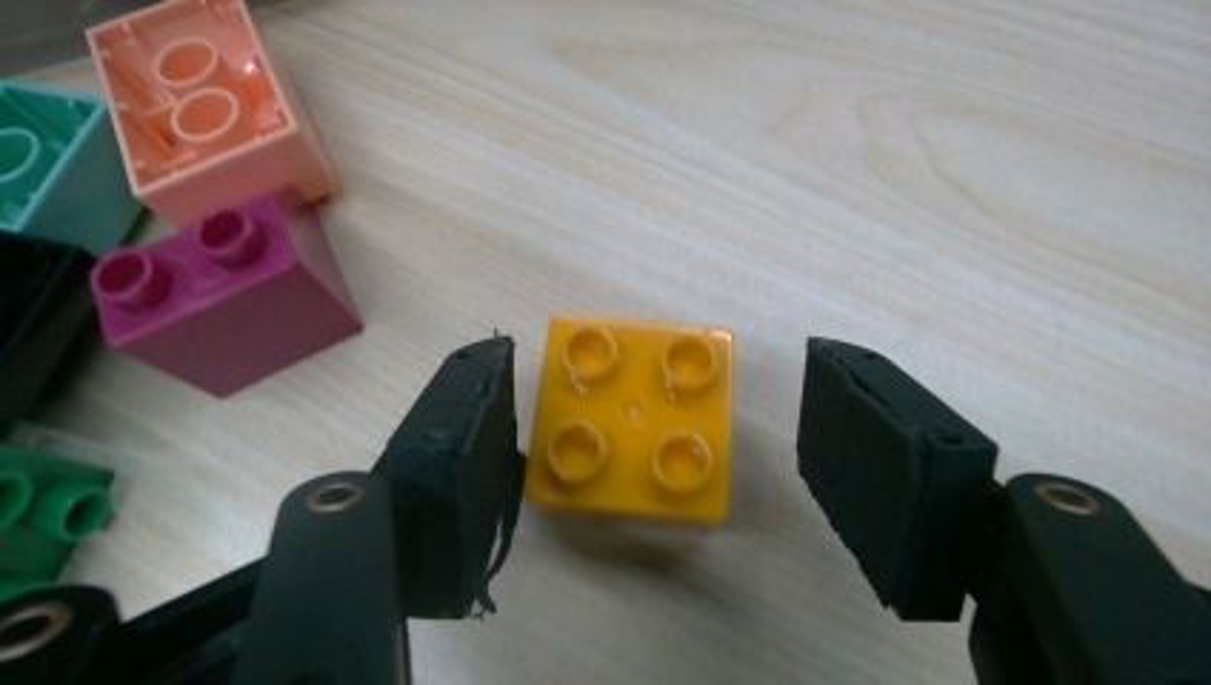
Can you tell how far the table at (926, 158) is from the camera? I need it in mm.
141 mm, roughly.
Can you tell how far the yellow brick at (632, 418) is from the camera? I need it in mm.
106 mm, roughly.
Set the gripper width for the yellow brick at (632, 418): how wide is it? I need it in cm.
Best guess: 3.3 cm.
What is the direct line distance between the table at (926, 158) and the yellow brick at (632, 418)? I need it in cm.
Somewhere around 9.5 cm.
